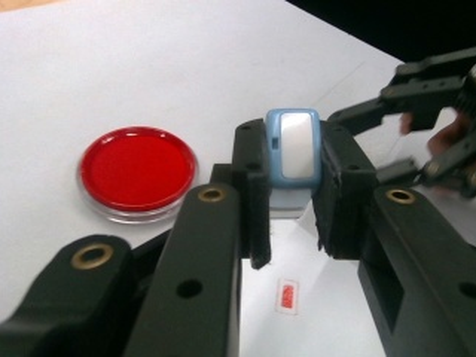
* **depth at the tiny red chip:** 8 in
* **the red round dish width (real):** 3 in
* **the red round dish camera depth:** 9 in
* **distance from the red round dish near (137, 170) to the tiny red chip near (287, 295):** 5 in
